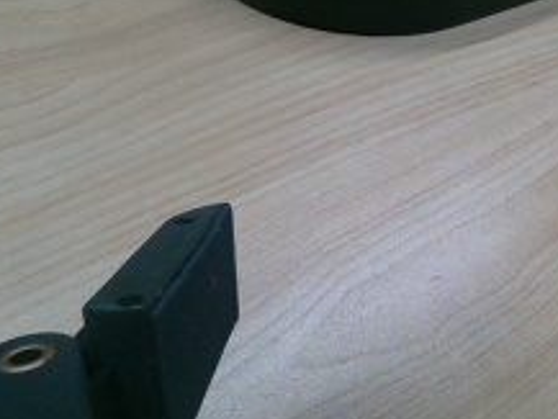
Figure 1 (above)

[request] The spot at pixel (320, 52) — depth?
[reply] 8.6 inches
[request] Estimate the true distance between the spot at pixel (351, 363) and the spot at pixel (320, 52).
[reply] 5.1 inches
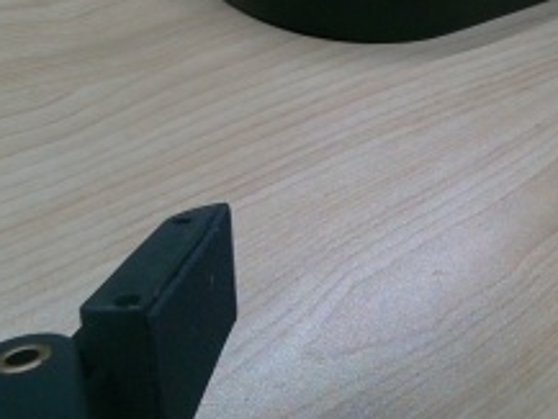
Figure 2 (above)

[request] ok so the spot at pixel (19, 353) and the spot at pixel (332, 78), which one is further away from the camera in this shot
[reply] the spot at pixel (332, 78)
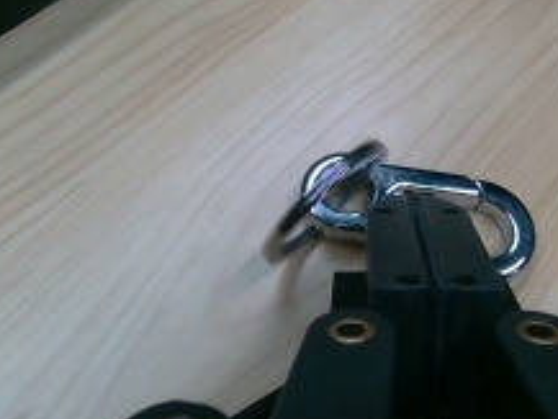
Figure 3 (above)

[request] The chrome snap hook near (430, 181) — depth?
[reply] 4.2 inches
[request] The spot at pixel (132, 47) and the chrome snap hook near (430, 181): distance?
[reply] 3.2 inches
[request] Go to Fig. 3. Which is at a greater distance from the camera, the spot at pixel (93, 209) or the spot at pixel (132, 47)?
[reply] the spot at pixel (132, 47)
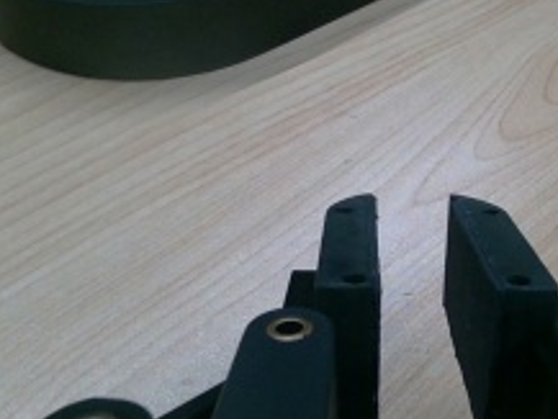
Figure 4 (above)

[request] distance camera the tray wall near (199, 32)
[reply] 8.0 inches
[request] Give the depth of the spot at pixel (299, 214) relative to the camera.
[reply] 6.7 inches
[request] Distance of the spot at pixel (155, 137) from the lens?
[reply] 7.7 inches
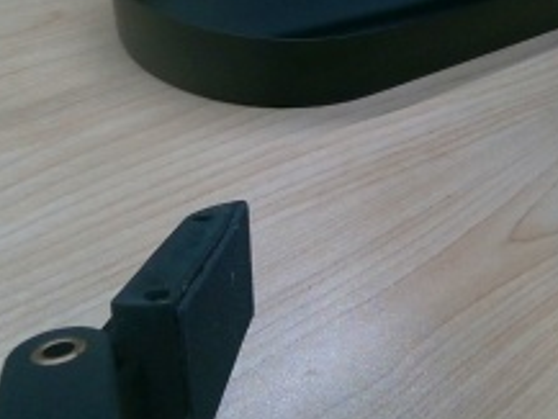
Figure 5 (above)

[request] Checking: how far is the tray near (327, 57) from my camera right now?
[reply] 8.6 inches
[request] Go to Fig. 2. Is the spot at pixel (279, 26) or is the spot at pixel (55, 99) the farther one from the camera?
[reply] the spot at pixel (279, 26)
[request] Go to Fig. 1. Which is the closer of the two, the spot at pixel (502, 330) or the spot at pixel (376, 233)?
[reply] the spot at pixel (502, 330)
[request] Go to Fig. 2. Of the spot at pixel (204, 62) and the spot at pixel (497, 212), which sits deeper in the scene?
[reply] the spot at pixel (204, 62)
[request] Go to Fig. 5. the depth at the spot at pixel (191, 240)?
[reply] 3.4 inches
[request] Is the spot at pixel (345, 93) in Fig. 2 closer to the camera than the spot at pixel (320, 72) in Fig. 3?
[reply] no
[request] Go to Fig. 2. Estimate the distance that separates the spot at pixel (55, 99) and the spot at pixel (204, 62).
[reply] 2.1 inches
